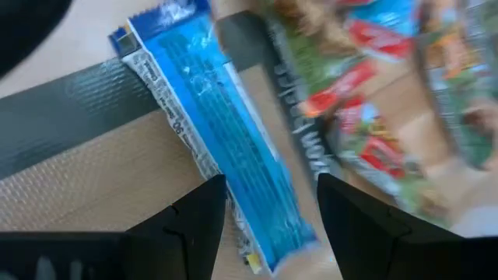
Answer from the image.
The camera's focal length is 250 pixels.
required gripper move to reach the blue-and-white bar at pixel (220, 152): left: 2.2 cm, up: 1.7 cm, back: 0.2 cm
